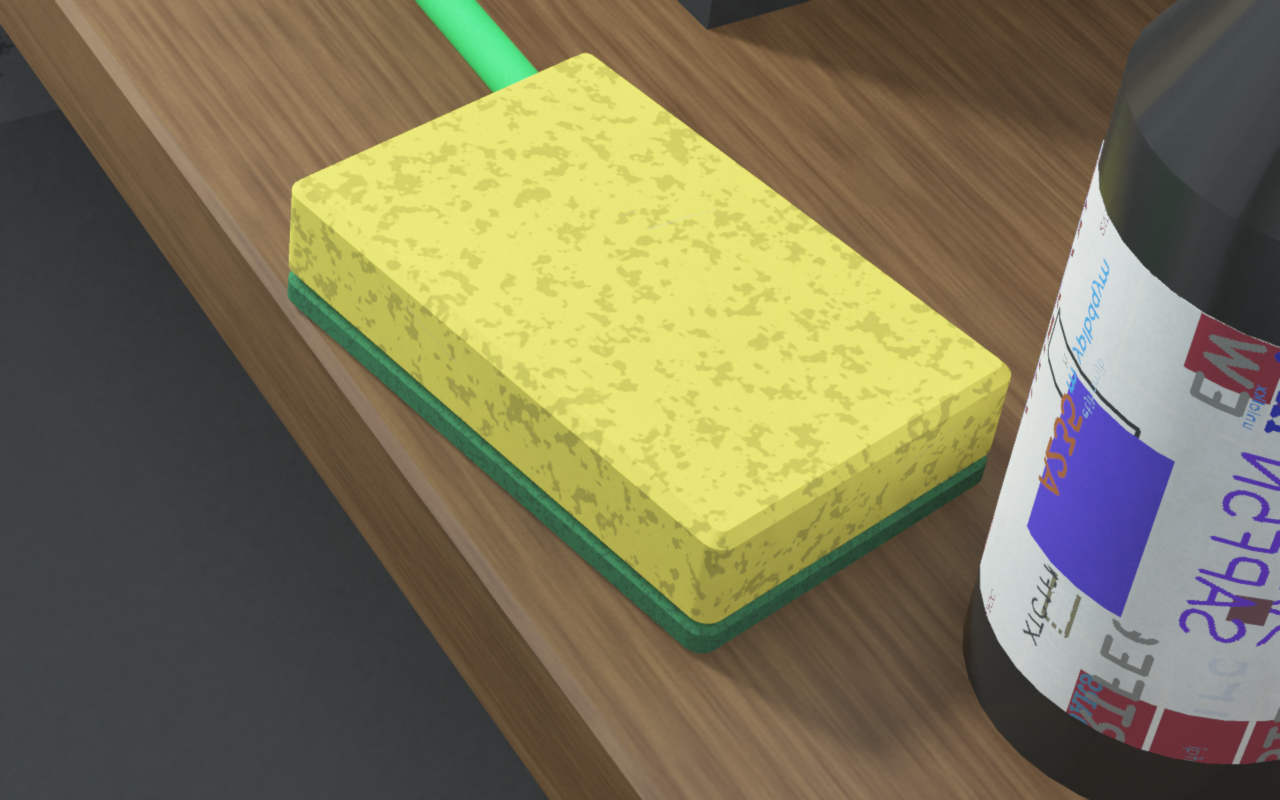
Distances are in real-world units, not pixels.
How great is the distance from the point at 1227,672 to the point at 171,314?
1.340 m

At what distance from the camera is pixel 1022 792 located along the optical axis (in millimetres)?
433

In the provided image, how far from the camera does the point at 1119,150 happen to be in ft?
1.245

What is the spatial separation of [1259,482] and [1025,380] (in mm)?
123

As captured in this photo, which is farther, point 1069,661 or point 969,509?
point 969,509

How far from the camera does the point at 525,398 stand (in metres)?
0.450

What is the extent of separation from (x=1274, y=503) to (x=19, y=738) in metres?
1.146

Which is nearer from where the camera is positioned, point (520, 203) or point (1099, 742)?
point (1099, 742)

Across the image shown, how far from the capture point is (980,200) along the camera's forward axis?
541 millimetres

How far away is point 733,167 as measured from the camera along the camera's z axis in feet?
1.625

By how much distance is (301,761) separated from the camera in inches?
57.30

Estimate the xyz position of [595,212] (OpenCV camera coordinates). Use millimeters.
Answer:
(-8, -32, 482)

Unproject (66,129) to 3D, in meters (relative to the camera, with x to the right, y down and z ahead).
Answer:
(-0.370, -0.175, 1.811)

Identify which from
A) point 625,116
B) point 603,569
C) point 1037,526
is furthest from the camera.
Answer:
point 625,116

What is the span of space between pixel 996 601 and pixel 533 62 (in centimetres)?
17.4

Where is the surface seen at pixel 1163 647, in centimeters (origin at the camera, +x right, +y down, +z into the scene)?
(7.6, 3.6, 40.8)

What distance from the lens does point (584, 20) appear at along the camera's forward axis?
1.865 feet

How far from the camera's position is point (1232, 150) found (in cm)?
36.1

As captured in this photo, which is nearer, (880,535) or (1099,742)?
(1099,742)

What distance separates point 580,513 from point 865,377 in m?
0.052

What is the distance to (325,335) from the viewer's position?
0.490 meters

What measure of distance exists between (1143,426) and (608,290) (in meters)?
0.111

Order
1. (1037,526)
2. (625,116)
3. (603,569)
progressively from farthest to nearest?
(625,116)
(603,569)
(1037,526)
